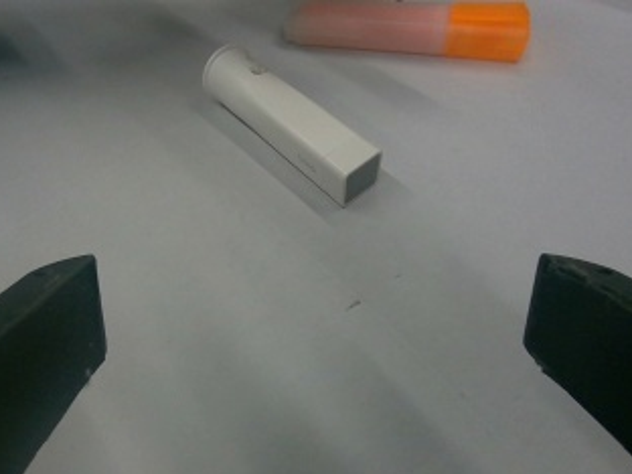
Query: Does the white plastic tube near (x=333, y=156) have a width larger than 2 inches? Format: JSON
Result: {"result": false}
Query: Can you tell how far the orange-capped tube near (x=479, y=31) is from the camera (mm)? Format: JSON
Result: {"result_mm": 200}
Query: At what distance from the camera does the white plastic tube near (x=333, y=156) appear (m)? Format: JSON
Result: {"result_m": 0.160}
